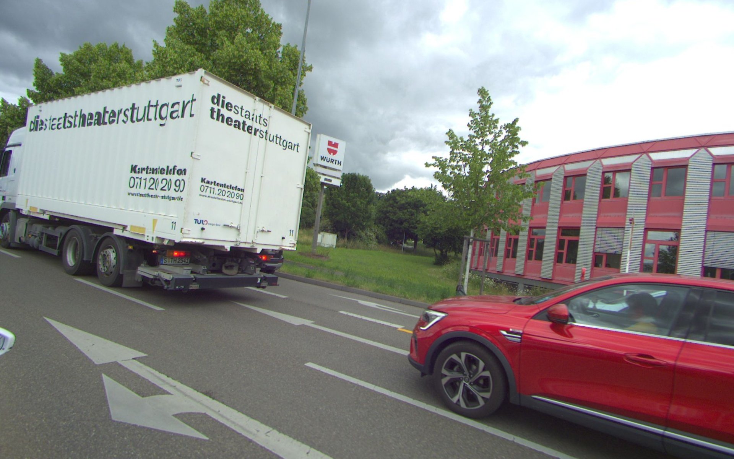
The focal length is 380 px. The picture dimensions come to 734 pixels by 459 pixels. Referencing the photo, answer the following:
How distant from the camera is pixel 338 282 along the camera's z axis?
11.9 m

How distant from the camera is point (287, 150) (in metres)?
7.47

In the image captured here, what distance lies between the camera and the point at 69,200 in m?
8.07

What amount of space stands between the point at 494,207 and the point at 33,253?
12.6 meters

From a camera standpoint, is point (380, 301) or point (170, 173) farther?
point (380, 301)

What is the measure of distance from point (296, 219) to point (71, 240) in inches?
188

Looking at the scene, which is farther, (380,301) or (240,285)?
(380,301)

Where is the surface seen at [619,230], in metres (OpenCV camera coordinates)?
(12.27, -0.45, 18.48)

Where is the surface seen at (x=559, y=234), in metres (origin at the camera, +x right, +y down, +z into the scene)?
(10.74, -0.27, 21.25)

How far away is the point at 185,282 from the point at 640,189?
19986mm

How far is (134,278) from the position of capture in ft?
22.9

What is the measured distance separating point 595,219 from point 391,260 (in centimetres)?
2209

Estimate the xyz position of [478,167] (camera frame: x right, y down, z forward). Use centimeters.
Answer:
(293, -186, 1005)

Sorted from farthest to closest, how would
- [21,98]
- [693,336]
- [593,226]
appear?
[21,98]
[593,226]
[693,336]

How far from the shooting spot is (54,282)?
6.99m

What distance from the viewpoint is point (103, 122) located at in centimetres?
728

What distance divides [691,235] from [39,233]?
75.4 feet

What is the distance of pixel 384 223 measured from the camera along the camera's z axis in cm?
5803

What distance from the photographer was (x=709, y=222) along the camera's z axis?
15879 mm

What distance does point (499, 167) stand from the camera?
10.2 m

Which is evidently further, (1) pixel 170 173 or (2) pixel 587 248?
(2) pixel 587 248

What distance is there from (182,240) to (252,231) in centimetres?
136

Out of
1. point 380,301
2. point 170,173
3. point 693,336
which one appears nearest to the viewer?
point 693,336
